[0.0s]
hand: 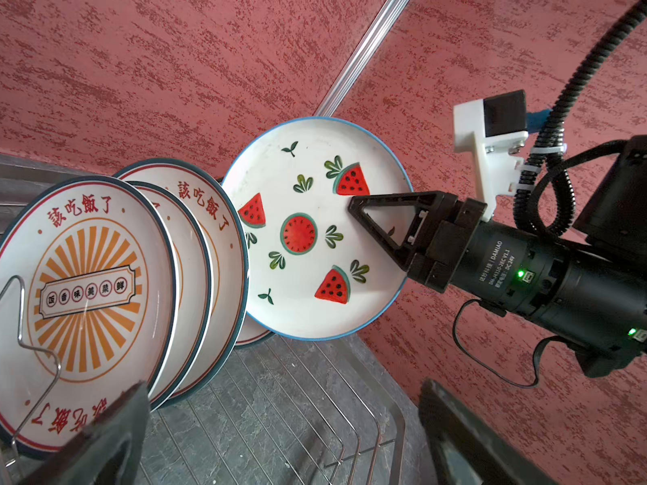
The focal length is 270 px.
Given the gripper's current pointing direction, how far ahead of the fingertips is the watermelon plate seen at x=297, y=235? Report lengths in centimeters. About 19.0 cm.
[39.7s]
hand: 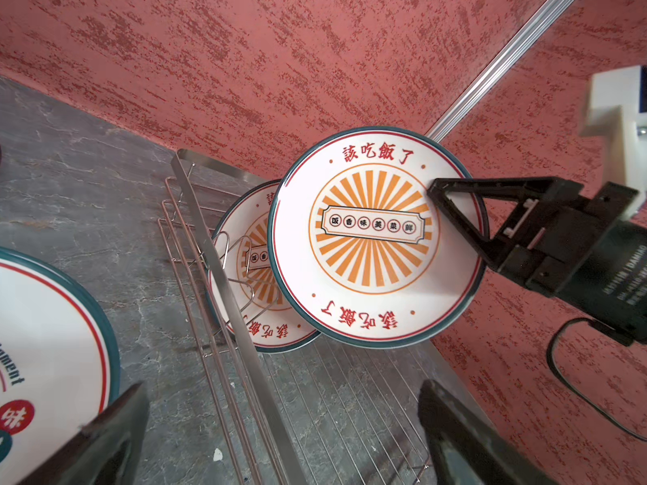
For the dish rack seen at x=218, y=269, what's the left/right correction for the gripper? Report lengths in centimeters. 4.9 cm left.
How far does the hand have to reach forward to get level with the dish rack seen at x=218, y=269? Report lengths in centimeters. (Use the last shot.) About 12.3 cm.
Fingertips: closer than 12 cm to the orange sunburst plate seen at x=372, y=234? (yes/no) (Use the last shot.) No.
